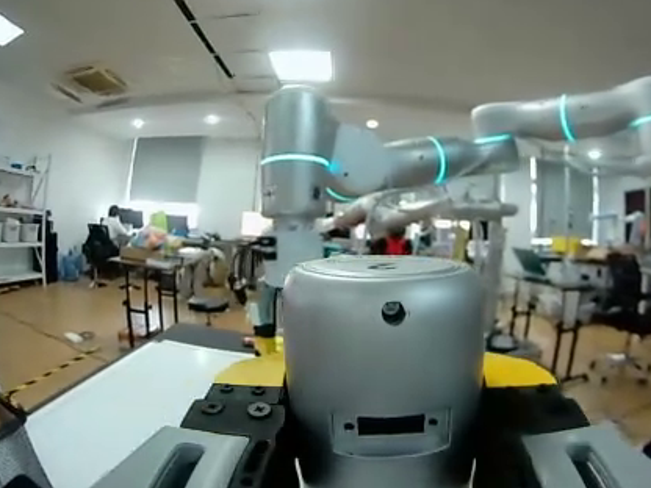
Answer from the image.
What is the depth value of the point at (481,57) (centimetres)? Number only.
244.2

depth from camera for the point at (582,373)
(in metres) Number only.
1.773

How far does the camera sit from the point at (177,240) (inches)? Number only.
94.0

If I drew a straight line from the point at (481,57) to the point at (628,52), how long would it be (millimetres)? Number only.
1448

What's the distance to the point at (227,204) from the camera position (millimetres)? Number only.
4976

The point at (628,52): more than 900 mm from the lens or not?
Yes

